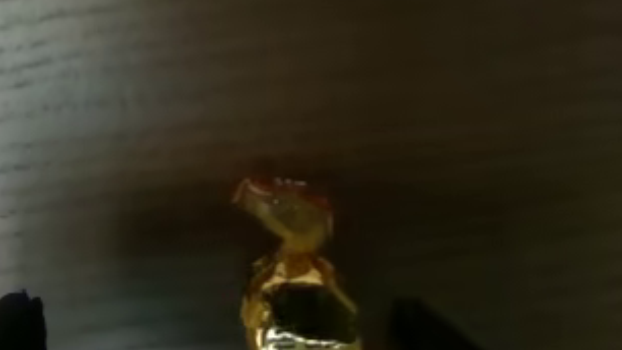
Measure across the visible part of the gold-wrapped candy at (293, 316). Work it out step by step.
True size ≈ 1.9 cm
Edges: (245, 324), (354, 308)
Apparent size = sqrt((354 - 245)^2 + (324 - 308)^2) = 110 px
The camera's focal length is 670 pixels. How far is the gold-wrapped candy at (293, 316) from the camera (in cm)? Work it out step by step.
Depth = focal length * true size / apparent size = 670 * 1.9 / 110 = 11.6 cm
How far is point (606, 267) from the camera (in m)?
0.13
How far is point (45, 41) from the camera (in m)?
0.12
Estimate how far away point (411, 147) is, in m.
0.13
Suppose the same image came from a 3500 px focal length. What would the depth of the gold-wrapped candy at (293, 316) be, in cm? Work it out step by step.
Depth = focal length * true size / apparent size = 3500 * 1.9 / 110 = 60.5 cm
